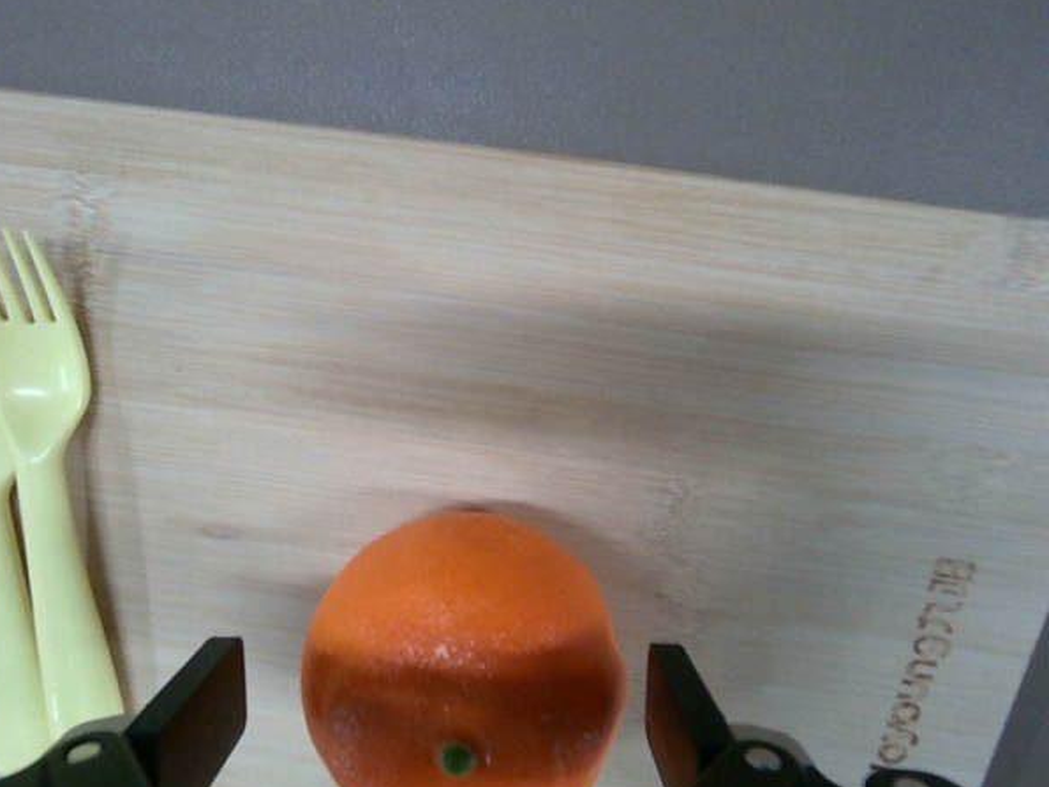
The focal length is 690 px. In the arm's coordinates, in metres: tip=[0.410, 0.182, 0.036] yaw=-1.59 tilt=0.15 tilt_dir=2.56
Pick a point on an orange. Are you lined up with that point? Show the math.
Orange: at (462, 674)
Where the gripper would land: (447, 680)
Offset right in the image ~ 0.007 m
Offset up in the image ~ 0.016 m
Image right, in the arm's axes = (cos(yaw), sin(yaw)) = (cos(-1.59), sin(-1.59)) = (-0.019, -1.000)
Image up, in the arm's axes = (-sin(yaw), cos(yaw)) = (1.000, -0.019)
Move = offset right * image right + offset up * image up = 0.007 * (-0.019, -1.000) + 0.016 * (1.000, -0.019) = (0.016, -0.007) m
Goal = tip + move = (0.410, 0.182) + (0.016, -0.007) = (0.426, 0.175) m
Length of the move = sqrt(0.016**2 + (-0.007)**2) = 0.017 m
Lined up (within 0.02 m)? 0.017 < 0.02, so yes
